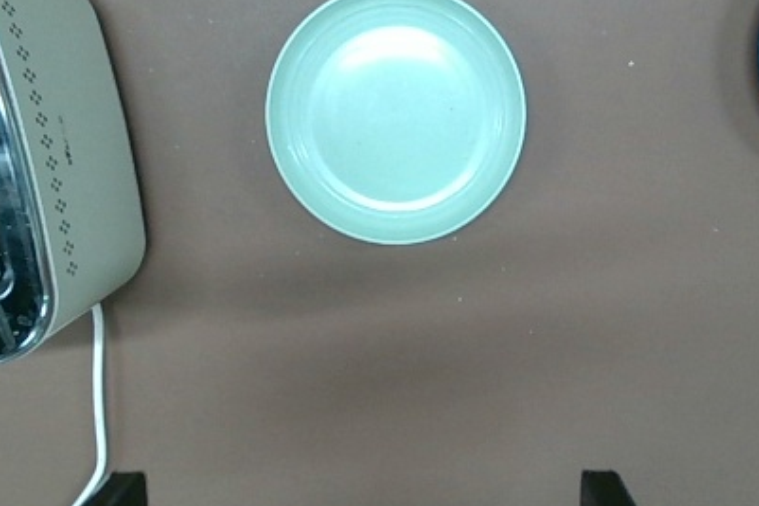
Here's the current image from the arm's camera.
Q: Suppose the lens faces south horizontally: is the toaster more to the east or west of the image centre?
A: East.
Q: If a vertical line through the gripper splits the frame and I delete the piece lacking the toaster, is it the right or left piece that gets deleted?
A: Right.
